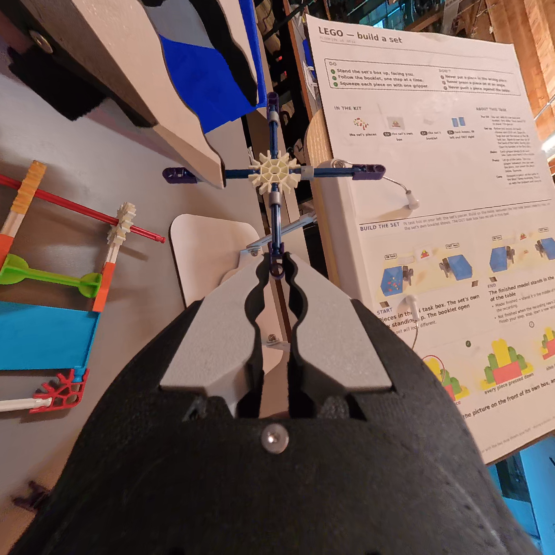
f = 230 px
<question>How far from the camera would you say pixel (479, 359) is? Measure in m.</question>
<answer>0.227 m.</answer>
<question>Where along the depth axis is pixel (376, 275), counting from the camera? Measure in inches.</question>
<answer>Estimated at 8.3 in.</answer>
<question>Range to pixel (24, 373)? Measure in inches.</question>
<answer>5.6 in.</answer>
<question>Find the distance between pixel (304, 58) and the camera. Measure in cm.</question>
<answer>Pixel (304, 58) sits about 173.5 cm away.</answer>
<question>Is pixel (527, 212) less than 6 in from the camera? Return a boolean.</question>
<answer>False</answer>
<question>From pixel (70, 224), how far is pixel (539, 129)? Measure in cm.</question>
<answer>approx 577.9 cm</answer>
